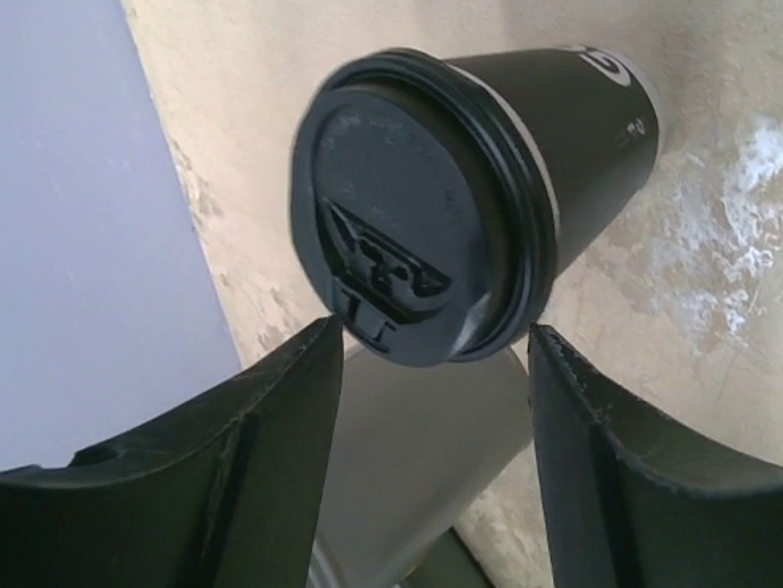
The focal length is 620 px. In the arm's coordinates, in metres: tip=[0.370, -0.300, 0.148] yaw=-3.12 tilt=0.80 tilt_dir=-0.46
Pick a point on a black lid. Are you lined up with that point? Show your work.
Black lid: at (400, 222)
Spot straight below the gripper: (466, 309)
Gap right in the picture ~ -0.024 m
Gap up in the picture ~ 0.017 m
Picture right, in the arm's axes = (cos(yaw), sin(yaw)) = (cos(-3.12), sin(-3.12)) = (-1.000, -0.022)
Picture up, in the arm's axes = (-sin(yaw), cos(yaw)) = (0.022, -1.000)
Move = gap right * picture right + gap up * picture up = -0.024 * (-1.000, -0.022) + 0.017 * (0.022, -1.000) = (0.024, -0.016) m
New position = tip + move = (0.370, -0.300) + (0.024, -0.016) = (0.394, -0.316) m
Length of the move = sqrt(0.024**2 + (-0.016)**2) = 0.029 m
Lined up (within 0.02 m)? 0.029 >= 0.02, so no
